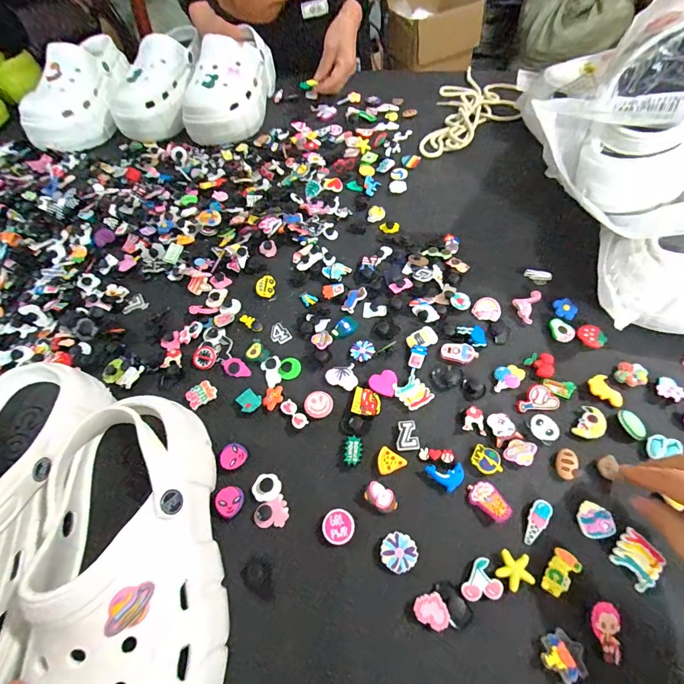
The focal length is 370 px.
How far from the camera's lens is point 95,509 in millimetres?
265

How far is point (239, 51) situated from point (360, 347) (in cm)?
55.6

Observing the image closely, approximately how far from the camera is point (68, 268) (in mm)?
465

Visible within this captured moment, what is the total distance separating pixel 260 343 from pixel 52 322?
0.828 ft

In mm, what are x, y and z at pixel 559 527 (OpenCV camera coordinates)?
(167, 142, 283)

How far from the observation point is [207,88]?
57.7 cm

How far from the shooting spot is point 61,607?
0.189 metres

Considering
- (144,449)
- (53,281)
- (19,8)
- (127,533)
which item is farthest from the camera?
(19,8)

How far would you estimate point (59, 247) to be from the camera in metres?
0.481

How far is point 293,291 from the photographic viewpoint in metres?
0.433

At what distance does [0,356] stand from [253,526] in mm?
343

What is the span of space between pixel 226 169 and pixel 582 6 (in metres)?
2.079

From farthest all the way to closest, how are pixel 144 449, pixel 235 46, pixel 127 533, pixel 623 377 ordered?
pixel 235 46 > pixel 623 377 > pixel 144 449 > pixel 127 533

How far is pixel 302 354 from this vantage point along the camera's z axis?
38.4 cm

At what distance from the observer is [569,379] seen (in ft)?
1.164

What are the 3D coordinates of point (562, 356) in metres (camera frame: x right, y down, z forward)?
(0.219, 0.015, 0.365)

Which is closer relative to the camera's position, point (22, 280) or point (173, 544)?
point (173, 544)

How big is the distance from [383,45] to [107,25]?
1.225 meters

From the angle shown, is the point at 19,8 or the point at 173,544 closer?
the point at 173,544

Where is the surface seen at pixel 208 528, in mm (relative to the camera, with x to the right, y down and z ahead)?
(-100, 139, 273)

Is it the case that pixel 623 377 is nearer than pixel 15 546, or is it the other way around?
pixel 15 546

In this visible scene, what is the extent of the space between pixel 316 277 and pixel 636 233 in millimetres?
319

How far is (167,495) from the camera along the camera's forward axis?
241 millimetres
